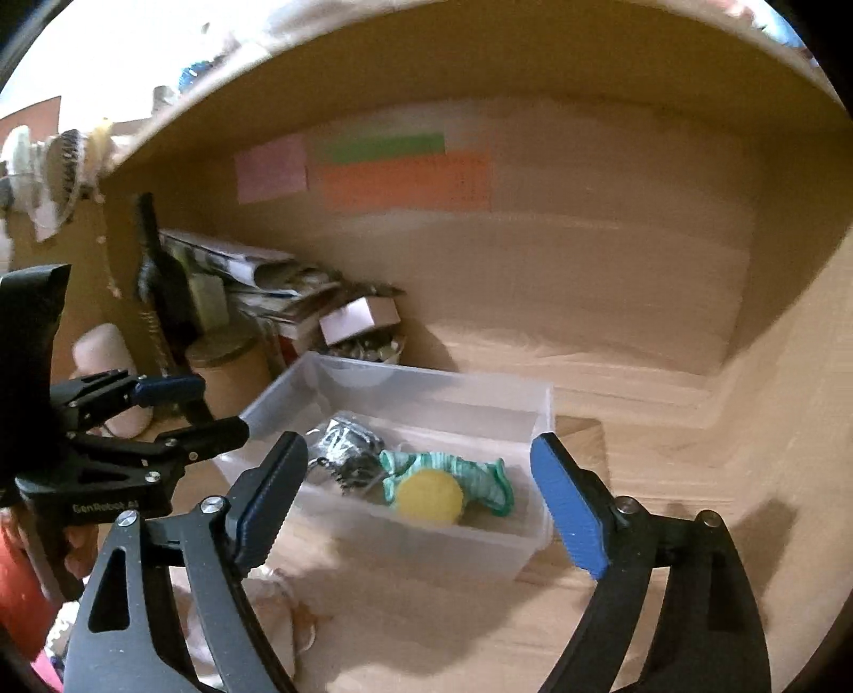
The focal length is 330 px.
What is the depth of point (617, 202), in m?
0.257
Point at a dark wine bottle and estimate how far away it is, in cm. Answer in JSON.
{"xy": [164, 294], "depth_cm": 27.2}
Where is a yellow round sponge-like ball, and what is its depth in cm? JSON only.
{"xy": [431, 494], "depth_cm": 21.1}
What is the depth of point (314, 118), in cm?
30.0
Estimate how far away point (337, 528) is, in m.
0.219
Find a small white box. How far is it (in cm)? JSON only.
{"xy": [368, 314], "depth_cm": 35.2}
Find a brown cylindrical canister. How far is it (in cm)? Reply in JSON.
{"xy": [226, 357], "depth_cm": 27.9}
